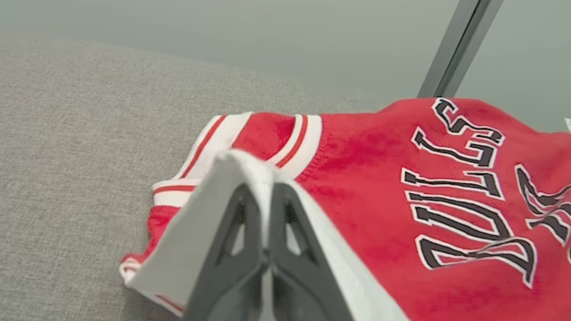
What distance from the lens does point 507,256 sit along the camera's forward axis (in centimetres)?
22.8

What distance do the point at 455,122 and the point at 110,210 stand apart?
0.24 metres

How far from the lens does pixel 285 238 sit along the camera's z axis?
0.09 meters

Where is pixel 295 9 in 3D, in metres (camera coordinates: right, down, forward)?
(0.017, -0.233, 0.689)

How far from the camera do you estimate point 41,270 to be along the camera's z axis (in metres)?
0.20

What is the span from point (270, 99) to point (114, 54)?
0.15 metres

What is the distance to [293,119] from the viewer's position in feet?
0.95

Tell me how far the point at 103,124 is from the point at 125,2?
457 millimetres

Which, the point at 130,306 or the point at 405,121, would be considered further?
the point at 405,121

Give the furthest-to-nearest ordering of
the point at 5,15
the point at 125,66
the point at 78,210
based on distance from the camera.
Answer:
the point at 5,15 → the point at 125,66 → the point at 78,210

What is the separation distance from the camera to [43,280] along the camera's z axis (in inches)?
7.54

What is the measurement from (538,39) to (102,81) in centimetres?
68.8

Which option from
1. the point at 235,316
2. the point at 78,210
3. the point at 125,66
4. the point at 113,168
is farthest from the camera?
the point at 125,66

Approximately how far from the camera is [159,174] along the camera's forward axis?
261mm

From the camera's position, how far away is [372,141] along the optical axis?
0.28m

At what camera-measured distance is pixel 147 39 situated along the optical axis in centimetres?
70.9

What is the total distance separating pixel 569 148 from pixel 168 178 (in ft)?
1.10

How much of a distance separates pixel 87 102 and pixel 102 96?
0.046 ft

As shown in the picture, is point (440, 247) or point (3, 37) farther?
point (3, 37)

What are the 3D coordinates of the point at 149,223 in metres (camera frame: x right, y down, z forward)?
(-0.069, 0.032, 0.224)

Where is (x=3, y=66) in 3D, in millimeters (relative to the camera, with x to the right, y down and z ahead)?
(-223, -74, 343)

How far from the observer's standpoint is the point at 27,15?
0.68 m

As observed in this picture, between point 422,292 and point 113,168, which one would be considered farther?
point 113,168
